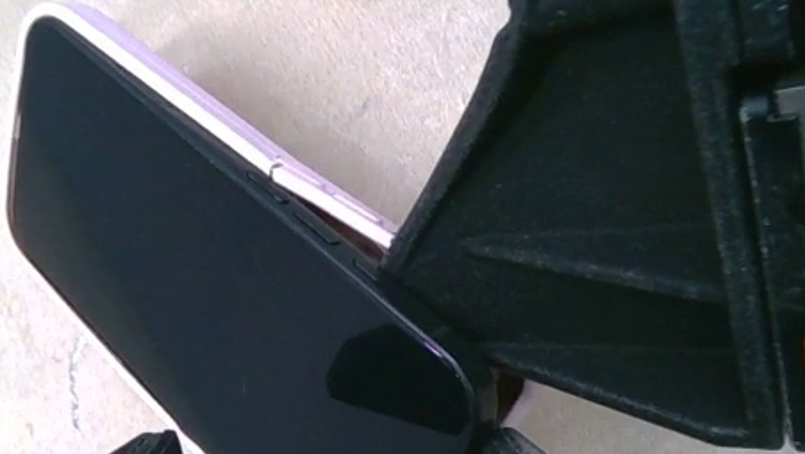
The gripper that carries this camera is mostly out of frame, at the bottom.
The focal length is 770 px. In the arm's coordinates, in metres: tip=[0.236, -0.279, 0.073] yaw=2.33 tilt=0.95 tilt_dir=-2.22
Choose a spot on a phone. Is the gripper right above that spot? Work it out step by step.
Phone: pixel (318, 388)
Spot straight below the gripper: (335, 445)
Gap right in the image ≈ -0.003 m
Gap up in the image ≈ 0.011 m
Image right, in the arm's axes = (cos(yaw), sin(yaw)) = (cos(2.33), sin(2.33)) = (-0.688, 0.725)
Image up, in the arm's axes = (-sin(yaw), cos(yaw)) = (-0.725, -0.688)
Move = gap right * image right + gap up * image up = -0.003 * (-0.688, 0.725) + 0.011 * (-0.725, -0.688) = (-0.006, -0.010) m
Target = tip + move = (0.236, -0.279) + (-0.006, -0.010) = (0.230, -0.289) m
Distance to move = sqrt((-0.006)^2 + (-0.010)^2) = 0.012 m
Lined up (within 0.02 m)? 0.012 < 0.02, so yes
